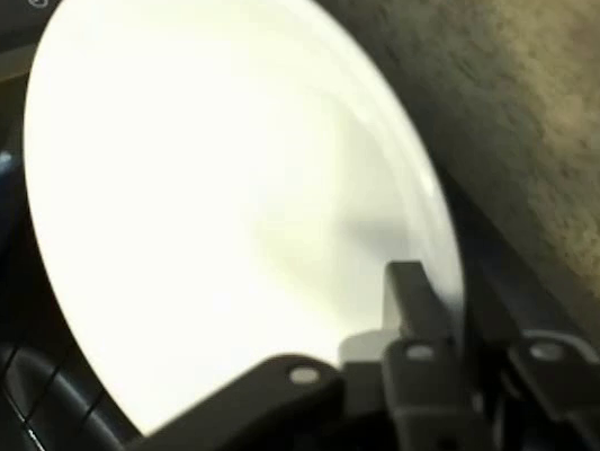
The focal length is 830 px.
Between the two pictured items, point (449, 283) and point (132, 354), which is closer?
point (449, 283)

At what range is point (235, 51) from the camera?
0.606ft

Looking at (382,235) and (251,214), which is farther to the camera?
(251,214)

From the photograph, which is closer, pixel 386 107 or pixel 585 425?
pixel 585 425

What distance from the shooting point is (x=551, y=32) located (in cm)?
26.3

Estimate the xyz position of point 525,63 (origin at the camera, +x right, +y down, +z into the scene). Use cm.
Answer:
(7.4, -5.3, 27.2)

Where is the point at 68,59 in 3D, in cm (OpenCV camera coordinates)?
(-5.6, -4.1, 20.0)

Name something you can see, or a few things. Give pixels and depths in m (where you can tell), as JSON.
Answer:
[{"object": "wire rack", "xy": [43, 404]}, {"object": "bowl", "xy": [207, 177], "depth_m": 0.213}]

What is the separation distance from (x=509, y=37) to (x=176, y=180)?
0.415ft

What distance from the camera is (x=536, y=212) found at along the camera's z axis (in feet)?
0.941

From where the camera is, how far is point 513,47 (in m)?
0.273

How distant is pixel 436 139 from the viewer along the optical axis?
0.996 feet

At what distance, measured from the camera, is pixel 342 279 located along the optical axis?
7.97 inches

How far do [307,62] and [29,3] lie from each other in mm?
140

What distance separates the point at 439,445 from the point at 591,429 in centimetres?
1.9

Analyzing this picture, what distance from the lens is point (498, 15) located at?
10.75 inches

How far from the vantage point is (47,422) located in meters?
0.421

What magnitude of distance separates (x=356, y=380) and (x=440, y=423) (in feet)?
0.091
